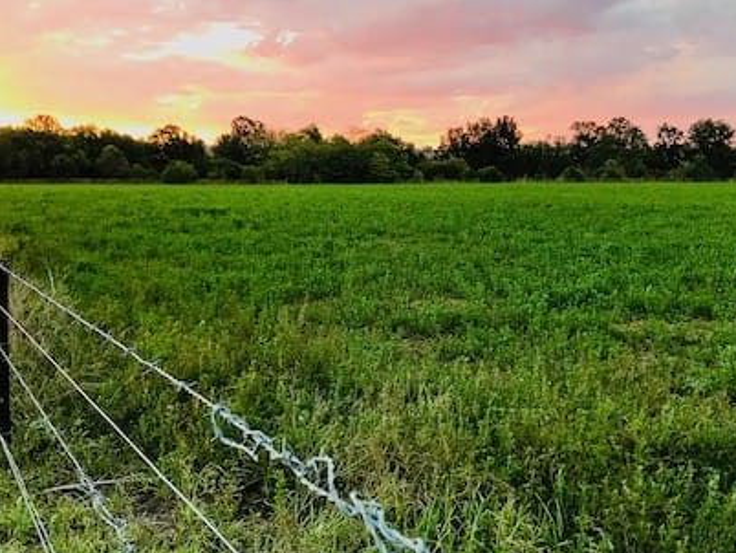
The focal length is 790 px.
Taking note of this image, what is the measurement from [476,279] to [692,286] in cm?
327

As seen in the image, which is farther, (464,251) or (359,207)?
(359,207)

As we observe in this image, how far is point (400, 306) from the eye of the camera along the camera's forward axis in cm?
1016

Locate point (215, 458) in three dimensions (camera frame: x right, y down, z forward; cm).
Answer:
(-98, 117, 504)

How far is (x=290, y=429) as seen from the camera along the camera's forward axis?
5.08 m

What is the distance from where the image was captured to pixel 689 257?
1567 centimetres

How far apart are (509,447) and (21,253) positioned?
36.7 ft

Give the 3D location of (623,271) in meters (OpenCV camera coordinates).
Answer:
(4.25, -0.07, 13.40)

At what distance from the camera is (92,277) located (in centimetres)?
1168

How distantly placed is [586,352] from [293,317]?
334 cm

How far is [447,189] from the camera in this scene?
5429 cm

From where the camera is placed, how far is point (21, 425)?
5644mm

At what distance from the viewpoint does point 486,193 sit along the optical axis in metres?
46.7

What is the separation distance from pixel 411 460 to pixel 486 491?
0.45 metres

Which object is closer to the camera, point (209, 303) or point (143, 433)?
point (143, 433)

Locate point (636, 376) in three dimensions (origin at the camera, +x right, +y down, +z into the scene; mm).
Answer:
(2256, 843, 6754)

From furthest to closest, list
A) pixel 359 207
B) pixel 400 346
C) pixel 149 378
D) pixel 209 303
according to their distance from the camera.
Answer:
pixel 359 207
pixel 209 303
pixel 400 346
pixel 149 378

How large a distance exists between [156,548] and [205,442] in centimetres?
106

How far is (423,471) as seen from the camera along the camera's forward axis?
4433 mm

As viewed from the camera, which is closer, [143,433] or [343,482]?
[343,482]

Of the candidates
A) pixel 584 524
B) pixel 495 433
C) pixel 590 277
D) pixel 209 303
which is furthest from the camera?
pixel 590 277

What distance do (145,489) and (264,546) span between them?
123 centimetres

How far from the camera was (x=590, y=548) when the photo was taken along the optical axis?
3651mm
